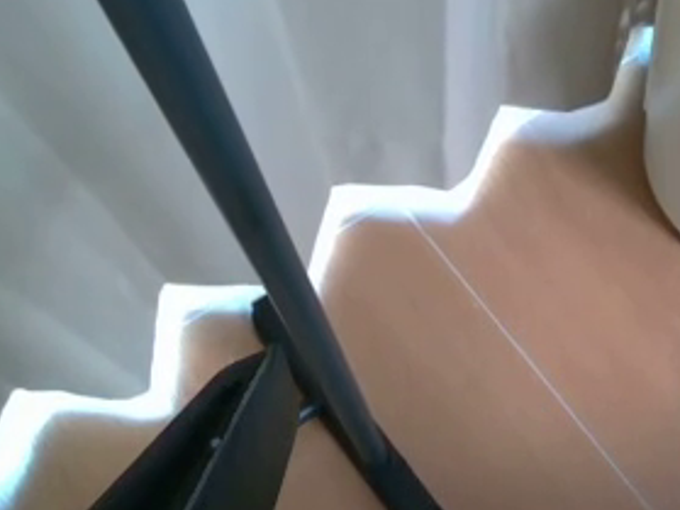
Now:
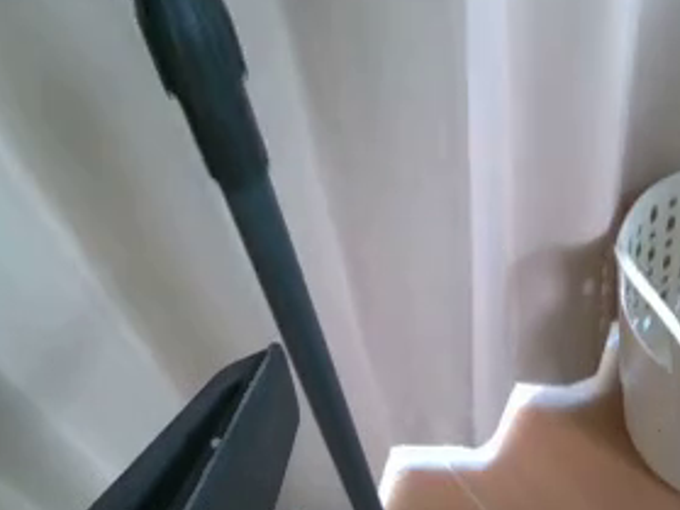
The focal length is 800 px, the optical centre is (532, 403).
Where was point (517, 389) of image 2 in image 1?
[503, 113]
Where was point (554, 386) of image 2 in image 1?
[552, 112]
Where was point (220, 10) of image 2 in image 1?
out of view
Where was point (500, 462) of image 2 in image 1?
[478, 212]
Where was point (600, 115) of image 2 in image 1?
out of view
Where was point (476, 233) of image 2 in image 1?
out of view
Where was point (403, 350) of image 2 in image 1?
[341, 27]
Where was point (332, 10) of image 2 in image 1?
out of view
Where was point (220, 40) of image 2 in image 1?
out of view
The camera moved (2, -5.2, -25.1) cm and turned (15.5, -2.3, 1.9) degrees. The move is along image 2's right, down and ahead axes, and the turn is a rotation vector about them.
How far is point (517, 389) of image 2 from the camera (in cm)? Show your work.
In image 1: (503, 113)
Lens distortion: small
Without the rotation = (503, 113) rotated by (-15.5, 2.3, -1.9) degrees = (530, 342)
Parallax in y = 342 − 389 = -47 px
Pixels from centre = 342 − 403 = -61 px
Depth = (focal length × move down − pixels from centre × move ahead) ÷ parallax = (800 × (-5.2) − (-61) × (-25.1)) ÷ (-47) = (-4160 − 1531.1) ÷ (-47) = -5691.1 ÷ (-47) = 121.1 cm
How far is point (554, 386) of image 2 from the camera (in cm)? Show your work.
In image 1: (552, 112)
Lens distortion: small
Without the rotation = (552, 112) rotated by (-15.5, 2.3, -1.9) degrees = (577, 339)
Parallax in y = 339 − 386 = -47 px
Pixels from centre = 339 − 403 = -64 px
Depth = (focal length × move down − pixels from centre × move ahead) ÷ parallax = (800 × (-5.2) − (-64) × (-25.1)) ÷ (-47) = (-4160 − 1606.4) ÷ (-47) = -5766.4 ÷ (-47) = 122.7 cm
